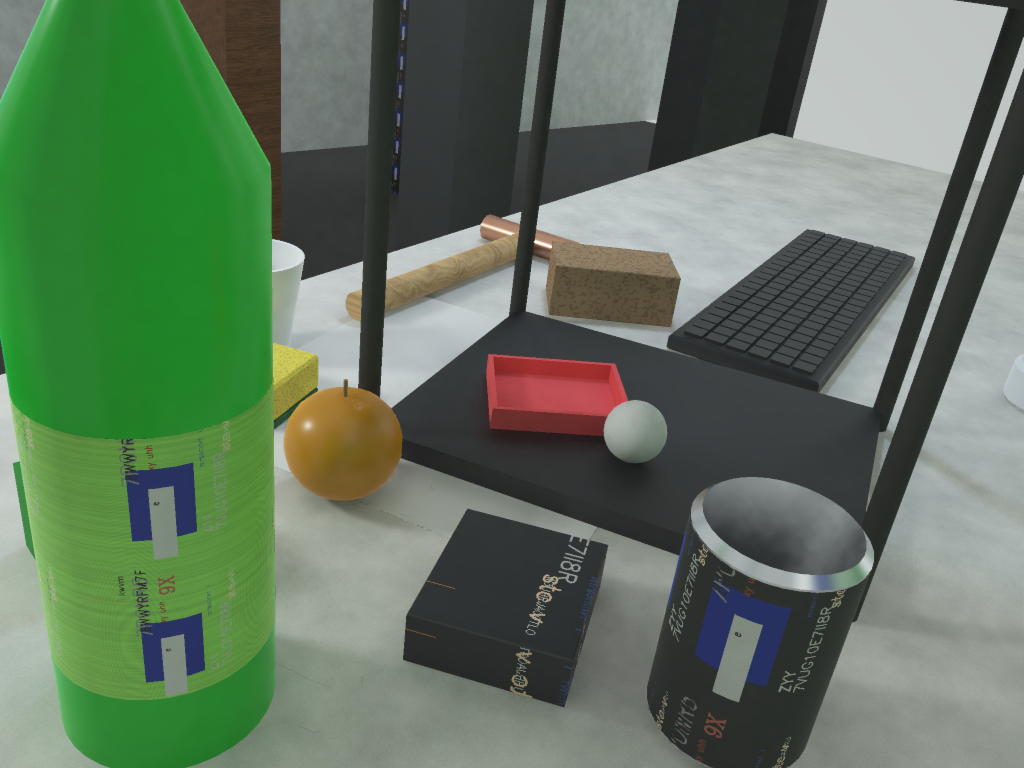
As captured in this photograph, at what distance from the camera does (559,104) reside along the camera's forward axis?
4786 millimetres

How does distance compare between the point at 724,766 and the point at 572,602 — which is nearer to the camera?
the point at 724,766

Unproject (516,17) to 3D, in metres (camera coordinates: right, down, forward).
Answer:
(0.010, -0.855, 2.127)

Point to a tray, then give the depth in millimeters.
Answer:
(551, 394), 646 millimeters

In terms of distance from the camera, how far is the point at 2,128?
0.860ft

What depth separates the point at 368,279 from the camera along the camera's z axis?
532 mm

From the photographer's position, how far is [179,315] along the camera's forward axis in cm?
27.9

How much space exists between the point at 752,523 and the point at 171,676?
23.2 centimetres

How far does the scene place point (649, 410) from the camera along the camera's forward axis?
1.853ft

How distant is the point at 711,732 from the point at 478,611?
115mm

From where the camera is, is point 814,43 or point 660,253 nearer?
point 660,253

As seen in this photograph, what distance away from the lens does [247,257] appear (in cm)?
29.2

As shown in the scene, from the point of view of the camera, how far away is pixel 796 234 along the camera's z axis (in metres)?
1.138

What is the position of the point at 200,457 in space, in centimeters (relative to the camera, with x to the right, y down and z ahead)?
(-10.4, 2.5, 30.6)

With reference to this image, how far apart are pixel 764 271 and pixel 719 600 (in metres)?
0.644

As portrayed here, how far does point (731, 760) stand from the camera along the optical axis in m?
0.384

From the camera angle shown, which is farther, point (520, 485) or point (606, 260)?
point (606, 260)

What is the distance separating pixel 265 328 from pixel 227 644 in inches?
4.98

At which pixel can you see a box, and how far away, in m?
(611, 284), 0.807 m
